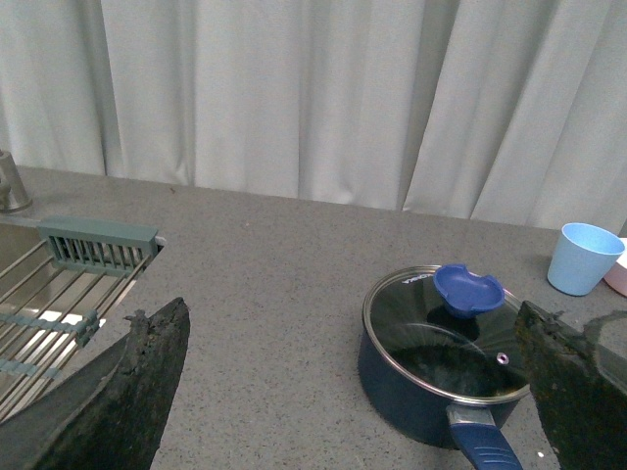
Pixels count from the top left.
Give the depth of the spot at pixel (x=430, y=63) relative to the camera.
approximately 588 mm
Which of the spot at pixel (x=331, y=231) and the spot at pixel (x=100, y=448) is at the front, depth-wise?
the spot at pixel (x=100, y=448)
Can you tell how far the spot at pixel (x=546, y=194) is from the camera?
approximately 674 mm
